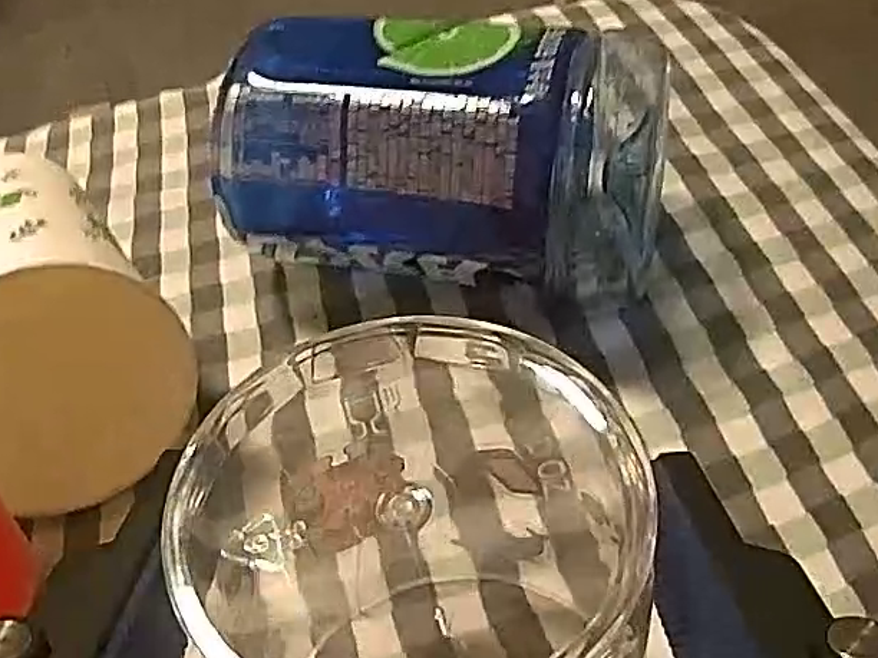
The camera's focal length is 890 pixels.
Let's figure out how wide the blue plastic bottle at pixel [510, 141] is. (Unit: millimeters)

Close to 63 millimeters.

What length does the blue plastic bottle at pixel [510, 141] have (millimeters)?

I'd say 109 millimeters.

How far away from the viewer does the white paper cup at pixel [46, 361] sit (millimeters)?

Its depth is about 176 millimeters.

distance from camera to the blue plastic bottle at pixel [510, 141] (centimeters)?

It's about 19.4 centimeters away.

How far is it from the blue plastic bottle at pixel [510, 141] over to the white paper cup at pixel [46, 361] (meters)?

Somewhere around 0.112 meters.

